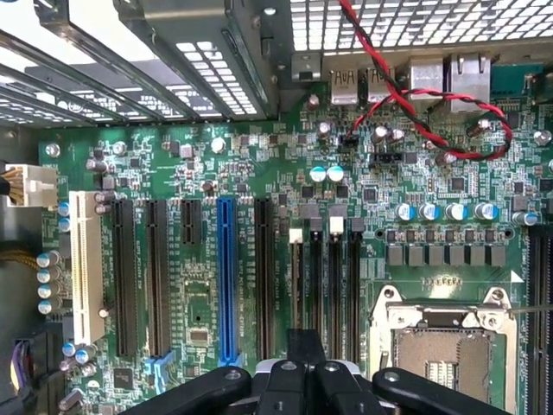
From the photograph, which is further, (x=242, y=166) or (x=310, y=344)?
(x=242, y=166)

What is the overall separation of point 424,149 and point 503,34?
6.1 cm

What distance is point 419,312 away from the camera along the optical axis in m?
0.182

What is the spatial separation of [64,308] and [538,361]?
0.268 metres

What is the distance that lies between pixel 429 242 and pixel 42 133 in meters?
0.232

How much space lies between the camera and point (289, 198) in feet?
0.622

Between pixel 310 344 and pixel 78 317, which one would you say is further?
pixel 78 317

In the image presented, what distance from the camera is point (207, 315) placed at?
0.197 metres

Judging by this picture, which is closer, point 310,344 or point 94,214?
point 310,344

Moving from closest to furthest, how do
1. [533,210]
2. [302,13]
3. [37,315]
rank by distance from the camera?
[302,13] < [533,210] < [37,315]

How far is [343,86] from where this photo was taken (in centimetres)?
16.8

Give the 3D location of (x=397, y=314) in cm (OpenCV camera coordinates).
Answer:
(6.5, 5.5, 18.1)

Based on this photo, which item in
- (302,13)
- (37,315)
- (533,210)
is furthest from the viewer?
(37,315)

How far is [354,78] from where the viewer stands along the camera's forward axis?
0.549 feet

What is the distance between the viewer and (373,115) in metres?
0.183

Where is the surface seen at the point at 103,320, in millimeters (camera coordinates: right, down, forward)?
(-102, 64, 200)

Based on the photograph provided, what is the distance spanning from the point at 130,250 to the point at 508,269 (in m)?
0.208

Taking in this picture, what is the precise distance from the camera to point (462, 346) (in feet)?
0.596

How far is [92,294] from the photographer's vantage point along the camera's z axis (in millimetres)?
191

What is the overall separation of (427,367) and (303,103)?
0.160 meters

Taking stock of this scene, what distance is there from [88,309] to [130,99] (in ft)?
0.386

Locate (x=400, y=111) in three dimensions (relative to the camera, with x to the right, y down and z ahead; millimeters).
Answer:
(67, -53, 181)

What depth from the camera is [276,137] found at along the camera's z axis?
0.619 feet
